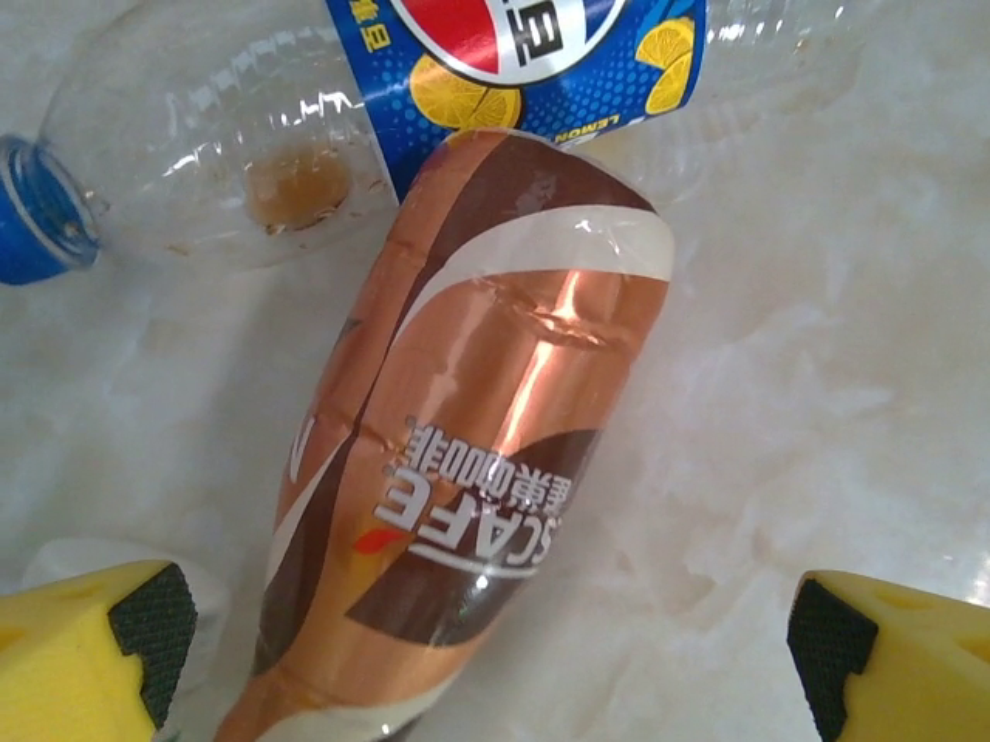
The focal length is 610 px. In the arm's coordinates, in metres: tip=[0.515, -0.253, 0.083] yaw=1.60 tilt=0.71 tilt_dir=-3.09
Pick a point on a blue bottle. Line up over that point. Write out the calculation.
Blue bottle: at (526, 64)
Going straight down, the gripper lands at: (491, 590)
Error right in the image: about 0.007 m
Error up in the image: about 0.105 m
Image right, in the arm's axes = (cos(yaw), sin(yaw)) = (cos(1.60), sin(1.60)) = (-0.029, 1.000)
Image up, in the arm's axes = (-sin(yaw), cos(yaw)) = (-1.000, -0.029)
Move = error right * image right + error up * image up = 0.007 * (-0.029, 1.000) + 0.105 * (-1.000, -0.029) = (-0.105, 0.004) m
New position = tip + move = (0.515, -0.253) + (-0.105, 0.004) = (0.410, -0.249) m
Length of the move = sqrt((-0.105)^2 + 0.004^2) = 0.105 m
Lined up before moving (within 0.02 m)? 0.105 >= 0.02, so no
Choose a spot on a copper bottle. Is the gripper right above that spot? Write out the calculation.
Copper bottle: at (481, 466)
Going straight down, the gripper lands at: (491, 590)
Error right in the image: about -0.001 m
Error up in the image: about 0.021 m
Image right, in the arm's axes = (cos(yaw), sin(yaw)) = (cos(1.60), sin(1.60)) = (-0.029, 1.000)
Image up, in the arm's axes = (-sin(yaw), cos(yaw)) = (-1.000, -0.029)
Move = error right * image right + error up * image up = -0.001 * (-0.029, 1.000) + 0.021 * (-1.000, -0.029) = (-0.021, -0.002) m
New position = tip + move = (0.515, -0.253) + (-0.021, -0.002) = (0.494, -0.255) m
Length of the move = sqrt((-0.021)^2 + (-0.002)^2) = 0.021 m
Lined up (within 0.02 m)? 0.021 >= 0.02, so no
